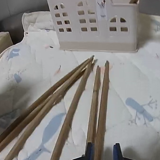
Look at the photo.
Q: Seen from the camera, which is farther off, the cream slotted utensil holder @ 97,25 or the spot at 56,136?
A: the cream slotted utensil holder @ 97,25
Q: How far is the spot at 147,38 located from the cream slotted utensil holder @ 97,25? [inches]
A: 5.6in
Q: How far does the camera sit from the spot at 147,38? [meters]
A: 0.336m
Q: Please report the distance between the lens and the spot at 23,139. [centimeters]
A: 16.9cm
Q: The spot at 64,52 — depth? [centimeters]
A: 35.2cm
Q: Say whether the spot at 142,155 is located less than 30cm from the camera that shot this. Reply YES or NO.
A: YES
